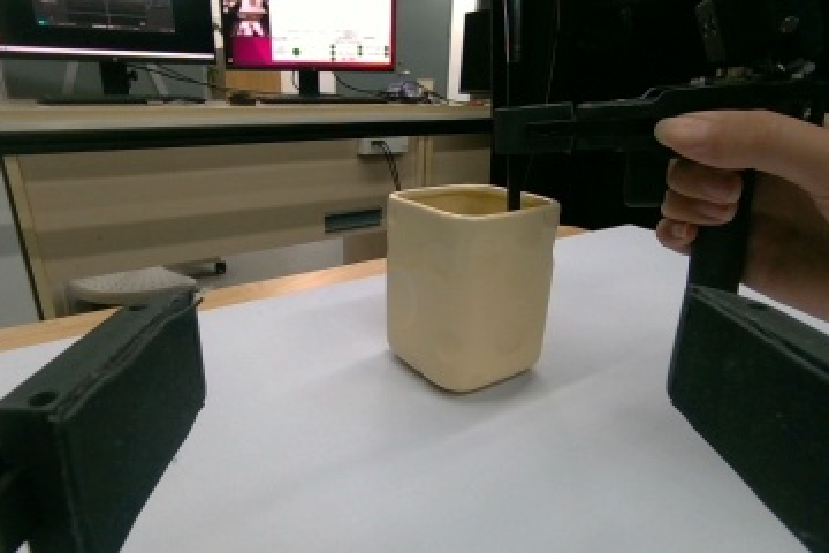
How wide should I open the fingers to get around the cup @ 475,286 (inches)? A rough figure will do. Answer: 4 in
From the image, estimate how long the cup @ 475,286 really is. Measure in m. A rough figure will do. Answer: 0.14 m
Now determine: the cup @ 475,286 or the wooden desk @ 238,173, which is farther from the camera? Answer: the wooden desk
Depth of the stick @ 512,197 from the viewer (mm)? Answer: 290 mm
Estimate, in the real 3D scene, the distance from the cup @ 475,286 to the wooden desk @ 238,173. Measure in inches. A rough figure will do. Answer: 50 in
